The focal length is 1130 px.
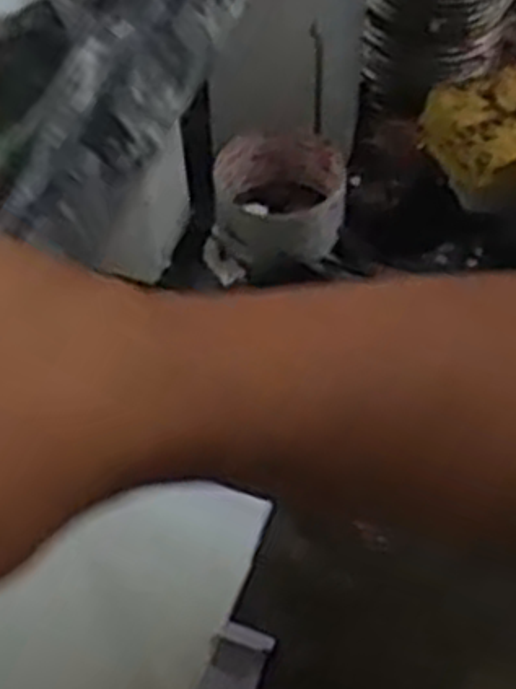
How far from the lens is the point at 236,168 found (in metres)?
0.731

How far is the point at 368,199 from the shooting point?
74.0 cm

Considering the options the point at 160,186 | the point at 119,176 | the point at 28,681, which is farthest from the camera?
the point at 160,186

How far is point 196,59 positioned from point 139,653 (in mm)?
324

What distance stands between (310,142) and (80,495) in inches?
19.41

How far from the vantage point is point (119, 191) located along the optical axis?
0.348 meters

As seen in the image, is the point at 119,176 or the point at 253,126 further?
the point at 253,126

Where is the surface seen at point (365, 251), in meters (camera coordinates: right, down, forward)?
(0.068, -0.058, 0.713)

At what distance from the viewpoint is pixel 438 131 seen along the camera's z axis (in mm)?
684

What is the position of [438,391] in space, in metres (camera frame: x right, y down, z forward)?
(0.058, 0.015, 0.364)

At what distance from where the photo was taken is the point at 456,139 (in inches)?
26.51

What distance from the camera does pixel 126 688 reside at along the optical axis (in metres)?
0.568

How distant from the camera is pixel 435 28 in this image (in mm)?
741

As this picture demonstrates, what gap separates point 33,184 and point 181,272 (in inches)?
15.23

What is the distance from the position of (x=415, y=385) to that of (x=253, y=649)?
26.3 cm

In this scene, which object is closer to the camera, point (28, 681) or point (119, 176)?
point (119, 176)

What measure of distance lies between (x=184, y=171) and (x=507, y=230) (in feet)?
0.707

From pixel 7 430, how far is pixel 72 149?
0.362 feet

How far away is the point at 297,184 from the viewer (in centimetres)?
74.5

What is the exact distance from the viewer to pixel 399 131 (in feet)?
2.593

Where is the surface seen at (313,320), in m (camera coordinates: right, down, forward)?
(0.016, -0.007, 0.323)

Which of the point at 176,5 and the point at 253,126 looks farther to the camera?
the point at 253,126

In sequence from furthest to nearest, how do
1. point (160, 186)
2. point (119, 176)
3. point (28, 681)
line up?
point (160, 186) > point (28, 681) > point (119, 176)
